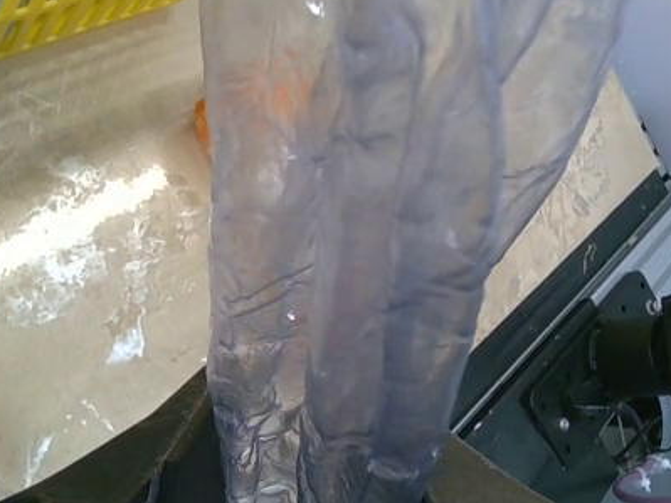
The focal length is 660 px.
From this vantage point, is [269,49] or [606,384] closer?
[269,49]

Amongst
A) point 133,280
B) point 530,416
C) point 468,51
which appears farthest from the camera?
point 530,416

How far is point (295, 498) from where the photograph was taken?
0.109 metres

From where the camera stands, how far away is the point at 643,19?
0.672 meters

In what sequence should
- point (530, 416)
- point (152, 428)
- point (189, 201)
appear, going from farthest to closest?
point (530, 416) → point (189, 201) → point (152, 428)

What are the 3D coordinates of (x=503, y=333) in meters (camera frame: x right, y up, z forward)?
(0.129, -0.063, 0.501)

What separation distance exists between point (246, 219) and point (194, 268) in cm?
29.8

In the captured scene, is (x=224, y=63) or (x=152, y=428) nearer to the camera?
(x=224, y=63)

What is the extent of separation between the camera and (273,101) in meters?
0.080

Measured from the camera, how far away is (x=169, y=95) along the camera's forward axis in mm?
392

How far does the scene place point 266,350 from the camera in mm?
97

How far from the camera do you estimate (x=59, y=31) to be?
1.115 ft

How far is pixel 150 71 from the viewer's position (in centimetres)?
38.9

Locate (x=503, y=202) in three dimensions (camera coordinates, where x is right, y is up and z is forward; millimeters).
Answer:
(20, 6, 77)

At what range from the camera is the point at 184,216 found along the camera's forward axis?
381 millimetres

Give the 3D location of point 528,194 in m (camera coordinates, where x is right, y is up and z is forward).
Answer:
(0.023, 0.007, 0.079)

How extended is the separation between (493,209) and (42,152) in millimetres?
323

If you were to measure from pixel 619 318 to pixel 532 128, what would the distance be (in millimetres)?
537

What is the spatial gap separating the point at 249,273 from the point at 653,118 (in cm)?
73.5

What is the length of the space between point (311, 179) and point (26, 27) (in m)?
0.285

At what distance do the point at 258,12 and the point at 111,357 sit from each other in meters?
0.299

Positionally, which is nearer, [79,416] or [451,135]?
[451,135]

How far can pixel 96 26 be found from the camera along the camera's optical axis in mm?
370
